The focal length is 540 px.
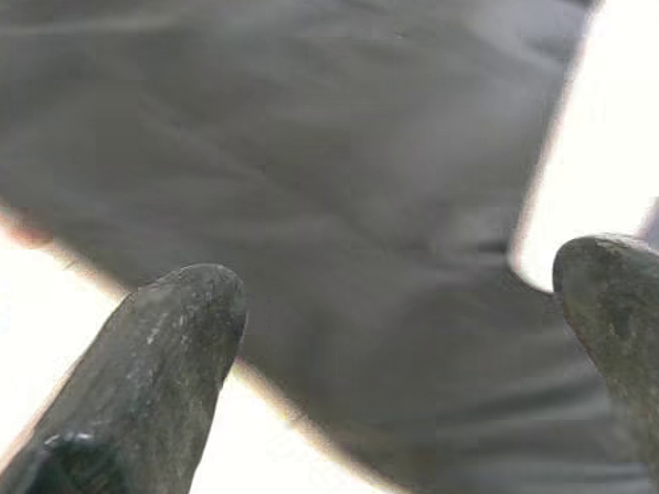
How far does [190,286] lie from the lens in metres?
0.085

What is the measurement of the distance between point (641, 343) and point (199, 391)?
64 millimetres

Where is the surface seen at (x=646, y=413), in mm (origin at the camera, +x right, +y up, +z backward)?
(45, -24, -76)

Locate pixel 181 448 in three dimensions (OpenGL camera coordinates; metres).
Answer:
(-0.020, -0.027, -0.074)

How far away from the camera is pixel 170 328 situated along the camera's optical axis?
0.075 meters

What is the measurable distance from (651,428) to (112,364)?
0.240 ft

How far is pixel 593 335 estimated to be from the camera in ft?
0.293

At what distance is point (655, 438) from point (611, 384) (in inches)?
0.49

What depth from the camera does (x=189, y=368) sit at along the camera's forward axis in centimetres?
7.6

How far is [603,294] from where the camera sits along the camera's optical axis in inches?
3.31

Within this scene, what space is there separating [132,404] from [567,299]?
0.074 m

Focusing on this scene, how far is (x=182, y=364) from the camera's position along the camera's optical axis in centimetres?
7.5

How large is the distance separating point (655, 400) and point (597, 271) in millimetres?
21

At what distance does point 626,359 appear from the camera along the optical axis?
0.080 metres

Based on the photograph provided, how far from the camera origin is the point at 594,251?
0.088 meters

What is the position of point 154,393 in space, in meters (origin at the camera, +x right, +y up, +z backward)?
(-0.021, -0.018, -0.067)

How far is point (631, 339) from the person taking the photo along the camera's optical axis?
0.078m
